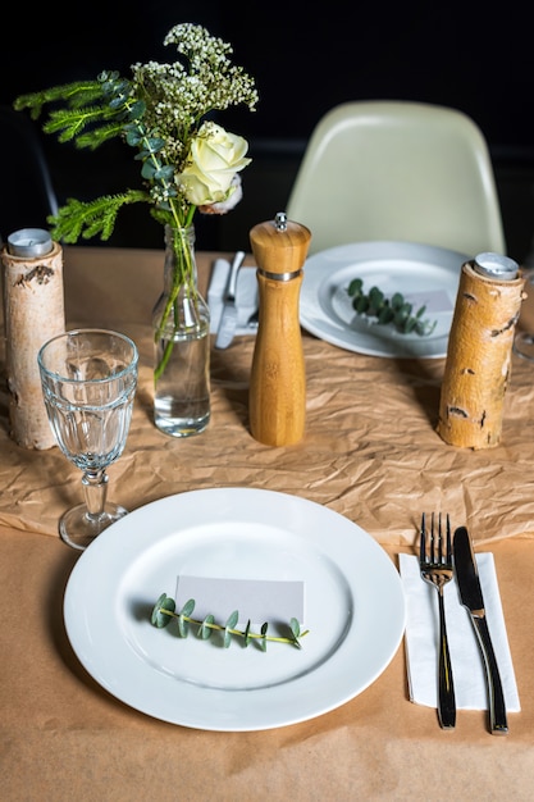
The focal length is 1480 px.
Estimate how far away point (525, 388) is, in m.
1.421
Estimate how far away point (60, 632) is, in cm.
113.1
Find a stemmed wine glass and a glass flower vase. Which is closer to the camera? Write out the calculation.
Stemmed wine glass: at (89, 417), depth: about 116.1 cm
Glass flower vase: at (181, 341), depth: about 130.9 cm
Compare the depths: 116.1 < 130.9
Closer to the camera: stemmed wine glass
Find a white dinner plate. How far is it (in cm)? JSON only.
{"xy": [233, 552], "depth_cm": 119.5}
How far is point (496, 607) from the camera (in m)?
1.156
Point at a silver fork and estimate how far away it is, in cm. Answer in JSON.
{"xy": [439, 579], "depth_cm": 117.3}
